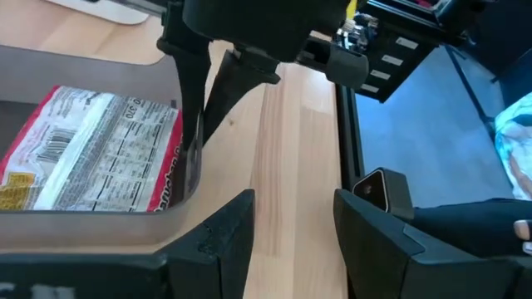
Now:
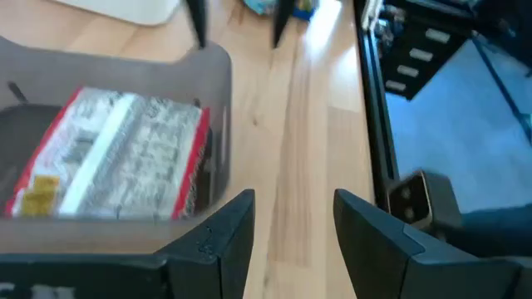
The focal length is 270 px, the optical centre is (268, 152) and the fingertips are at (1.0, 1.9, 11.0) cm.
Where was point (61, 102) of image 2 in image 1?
[36, 100]
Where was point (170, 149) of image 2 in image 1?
[147, 148]
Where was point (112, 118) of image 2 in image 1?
[89, 117]
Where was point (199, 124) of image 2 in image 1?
[175, 125]
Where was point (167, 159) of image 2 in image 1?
[143, 158]
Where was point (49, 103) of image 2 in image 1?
[23, 100]
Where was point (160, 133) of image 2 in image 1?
[137, 132]
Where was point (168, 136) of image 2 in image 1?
[145, 136]
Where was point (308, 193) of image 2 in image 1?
[280, 190]
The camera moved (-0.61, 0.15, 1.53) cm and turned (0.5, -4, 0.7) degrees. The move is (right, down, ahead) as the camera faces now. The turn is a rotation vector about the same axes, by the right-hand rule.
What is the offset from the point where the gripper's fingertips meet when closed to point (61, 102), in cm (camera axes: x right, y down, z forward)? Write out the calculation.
Match in image 1: (36, 100)
Lens distortion: small
Corrected for the turn = (36, 100) rotated by (-0.5, 4, -0.7) degrees = (67, 108)
Parallax in x = 67 - 61 = 6 px, too small to triangulate
Estimated depth ≈ 22.8 cm
Right of the camera ≈ -17.8 cm
Down from the camera ≈ -4.3 cm
Offset = (right, down, depth) - fingertips = (-17.8, -4.3, 22.8) - (1.0, 1.9, 11.0) = (-18.8, -6.2, 11.8) cm
Between the fingers? no
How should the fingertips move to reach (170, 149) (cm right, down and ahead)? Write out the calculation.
Match in image 1: (147, 148)
Lens distortion: small
Corrected for the turn = (147, 148) rotated by (-0.5, 4, -0.7) degrees = (169, 152)
Parallax in y = 152 - 149 = 3 px, too small to triangulate
Estimated depth ≈ 19.5 cm
Right of the camera = (x - centre x) * depth / focal length = (170 - 268) * 19.5 / 270 = -7.1 cm
Down from the camera = (y - centre y) * depth / focal length = (149 - 152) * 19.5 / 270 = -0.2 cm
Offset = (right, down, depth) - fingertips = (-7.1, -0.2, 19.5) - (1.0, 1.9, 11.0) = (-8.1, -2.1, 8.5) cm
Between the fingers? no
